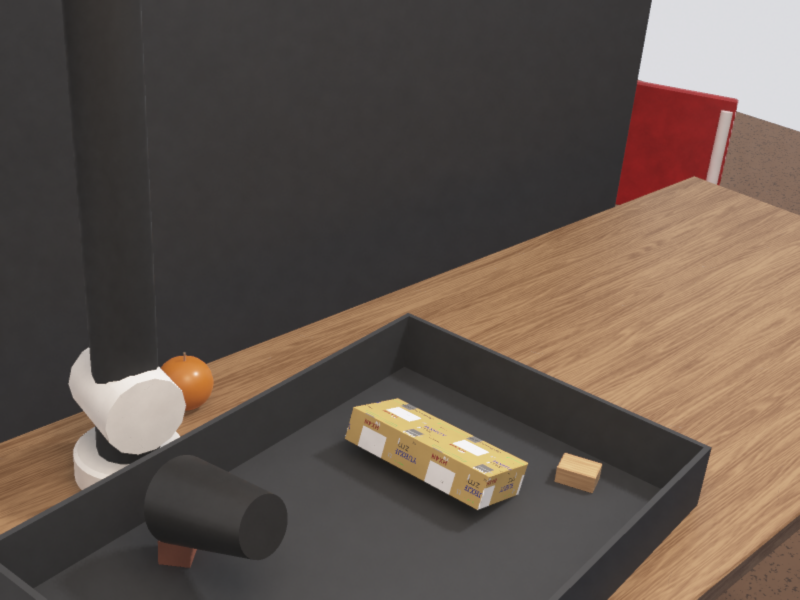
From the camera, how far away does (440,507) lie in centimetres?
117.7

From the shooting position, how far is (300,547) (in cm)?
110.5

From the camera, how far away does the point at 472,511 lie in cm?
117.5

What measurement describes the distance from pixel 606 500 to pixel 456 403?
0.746ft

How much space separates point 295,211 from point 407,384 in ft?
1.232

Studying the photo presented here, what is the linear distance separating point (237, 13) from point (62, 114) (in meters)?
0.263

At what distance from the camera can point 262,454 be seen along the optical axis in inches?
48.58

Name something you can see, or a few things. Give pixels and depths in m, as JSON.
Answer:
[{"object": "cup", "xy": [213, 510], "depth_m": 0.973}]

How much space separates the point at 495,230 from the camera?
6.572 ft

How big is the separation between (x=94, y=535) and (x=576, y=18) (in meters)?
1.252

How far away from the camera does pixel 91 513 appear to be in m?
1.055

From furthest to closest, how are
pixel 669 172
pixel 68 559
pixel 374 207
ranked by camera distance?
1. pixel 669 172
2. pixel 374 207
3. pixel 68 559

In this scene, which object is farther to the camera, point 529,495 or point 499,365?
point 499,365

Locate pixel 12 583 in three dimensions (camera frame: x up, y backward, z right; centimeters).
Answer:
(-23.2, -93.4, -31.7)

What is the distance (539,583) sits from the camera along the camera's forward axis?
1.087 m

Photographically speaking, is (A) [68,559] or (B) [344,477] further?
(B) [344,477]

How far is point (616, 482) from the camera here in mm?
1239

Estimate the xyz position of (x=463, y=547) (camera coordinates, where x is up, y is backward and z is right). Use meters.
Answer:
(-0.243, -1.124, 0.062)
